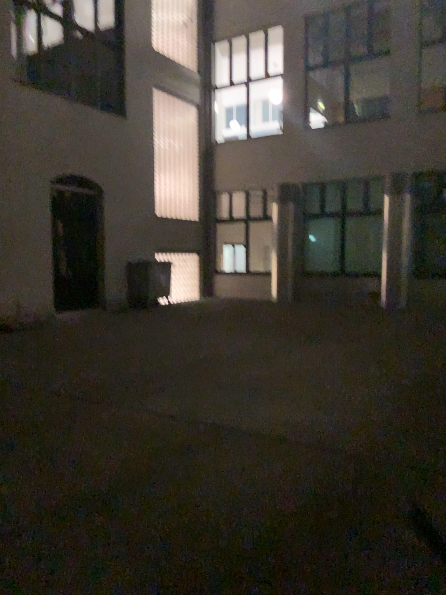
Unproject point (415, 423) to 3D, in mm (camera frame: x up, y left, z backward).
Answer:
(-1005, -1475, -3764)

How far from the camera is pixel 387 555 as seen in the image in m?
2.31

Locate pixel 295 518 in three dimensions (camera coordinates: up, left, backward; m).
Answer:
(-1.21, -0.39, -2.62)

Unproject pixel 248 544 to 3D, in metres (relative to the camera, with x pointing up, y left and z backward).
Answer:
(-1.24, -0.13, -2.43)

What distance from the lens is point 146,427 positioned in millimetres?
3820

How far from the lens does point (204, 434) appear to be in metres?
3.69

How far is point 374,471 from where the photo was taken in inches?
121

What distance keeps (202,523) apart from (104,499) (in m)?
0.63

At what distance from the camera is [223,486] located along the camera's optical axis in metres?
2.96

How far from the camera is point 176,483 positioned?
2.98 m

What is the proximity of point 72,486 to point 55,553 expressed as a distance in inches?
25.4

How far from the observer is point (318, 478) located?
303cm

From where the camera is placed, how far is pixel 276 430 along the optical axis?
3705mm

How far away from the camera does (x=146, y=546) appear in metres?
2.40
